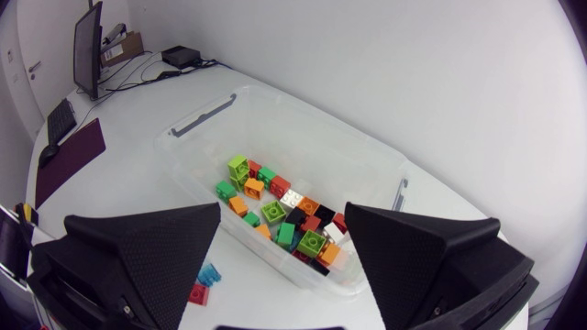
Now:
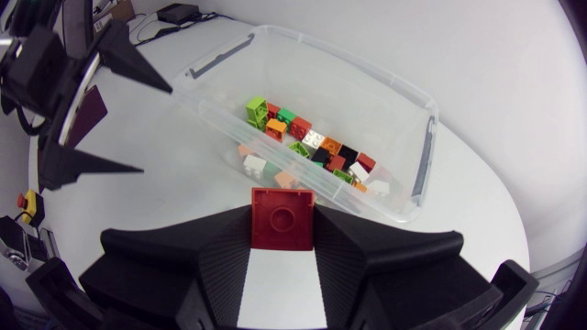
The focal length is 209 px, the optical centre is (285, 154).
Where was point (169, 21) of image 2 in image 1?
[172, 64]
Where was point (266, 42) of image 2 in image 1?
[248, 102]
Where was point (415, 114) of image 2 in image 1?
[389, 174]
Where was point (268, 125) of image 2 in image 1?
[246, 184]
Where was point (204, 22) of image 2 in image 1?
[203, 69]
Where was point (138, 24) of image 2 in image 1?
[143, 62]
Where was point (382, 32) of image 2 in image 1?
[370, 85]
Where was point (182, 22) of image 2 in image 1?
[184, 67]
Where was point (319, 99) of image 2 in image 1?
[297, 160]
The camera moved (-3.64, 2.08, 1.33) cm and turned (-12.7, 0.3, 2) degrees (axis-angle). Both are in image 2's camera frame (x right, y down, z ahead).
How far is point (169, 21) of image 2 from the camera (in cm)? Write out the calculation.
Same point in image 1: (172, 64)
Lens distortion: too large to triangulate
Depth: about 69.6 cm
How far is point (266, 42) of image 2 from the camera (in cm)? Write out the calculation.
Same point in image 1: (248, 102)
Lens distortion: too large to triangulate
Depth: about 29.3 cm
